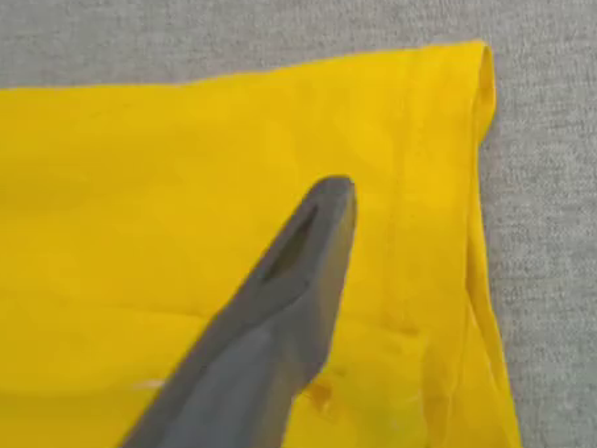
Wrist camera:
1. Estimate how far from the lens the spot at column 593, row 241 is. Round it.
About 14cm.
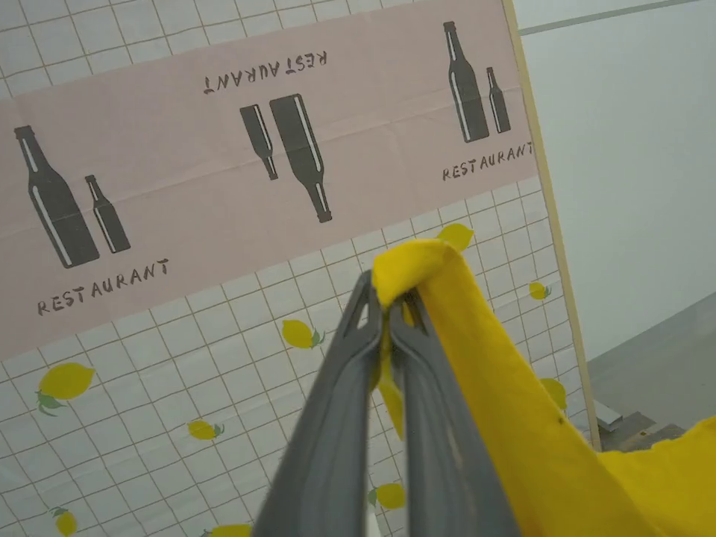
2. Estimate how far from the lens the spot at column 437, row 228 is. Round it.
About 57cm.
